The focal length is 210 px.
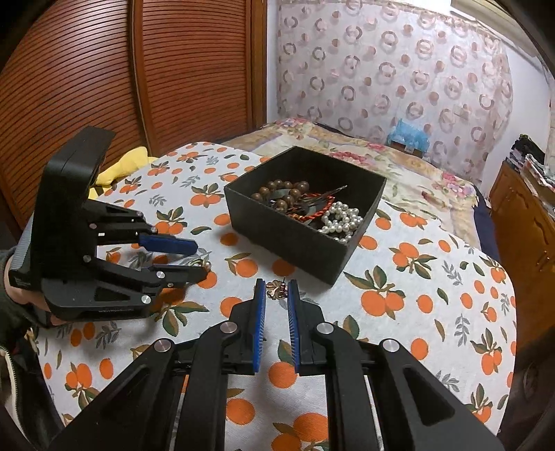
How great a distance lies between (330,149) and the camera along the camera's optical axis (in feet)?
3.660

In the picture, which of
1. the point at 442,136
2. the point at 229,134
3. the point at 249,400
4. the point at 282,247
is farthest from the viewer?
the point at 442,136

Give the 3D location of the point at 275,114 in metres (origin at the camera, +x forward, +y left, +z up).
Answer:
(2.130, 0.014, 1.335)

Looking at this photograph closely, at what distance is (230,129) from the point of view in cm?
115.8

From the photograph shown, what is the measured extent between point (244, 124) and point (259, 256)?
126.4 centimetres

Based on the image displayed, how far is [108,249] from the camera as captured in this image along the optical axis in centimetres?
21.6

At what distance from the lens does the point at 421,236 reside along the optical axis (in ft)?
0.746

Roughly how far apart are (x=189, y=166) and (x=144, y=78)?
66.7 centimetres

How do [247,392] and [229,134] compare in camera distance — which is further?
[229,134]

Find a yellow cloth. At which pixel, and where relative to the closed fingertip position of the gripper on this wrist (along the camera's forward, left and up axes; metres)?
(121,167), offset (0.389, 0.487, 0.247)

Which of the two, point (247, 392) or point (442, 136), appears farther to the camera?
point (442, 136)

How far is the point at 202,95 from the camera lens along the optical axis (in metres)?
0.870

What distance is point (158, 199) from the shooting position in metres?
0.287

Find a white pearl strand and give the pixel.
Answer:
[342, 219]

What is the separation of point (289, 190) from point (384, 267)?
144mm

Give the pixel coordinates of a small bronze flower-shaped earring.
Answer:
(276, 290)

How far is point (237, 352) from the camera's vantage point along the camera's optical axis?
0.231 ft

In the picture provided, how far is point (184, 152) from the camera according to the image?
0.406 meters

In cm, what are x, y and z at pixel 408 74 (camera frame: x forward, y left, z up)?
(116.6, -112.5, 135.4)

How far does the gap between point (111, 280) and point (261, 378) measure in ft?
0.429
